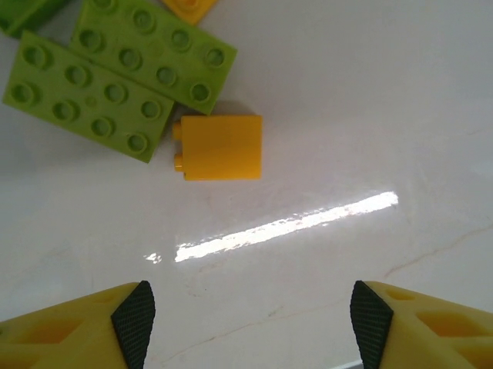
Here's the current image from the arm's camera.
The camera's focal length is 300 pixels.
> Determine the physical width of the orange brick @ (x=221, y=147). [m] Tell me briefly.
A grasp on the orange brick @ (x=221, y=147) requires a jaw opening of about 0.038 meters.
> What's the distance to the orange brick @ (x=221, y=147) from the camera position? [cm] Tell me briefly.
The range from the camera to the orange brick @ (x=221, y=147) is 14.6 centimeters.
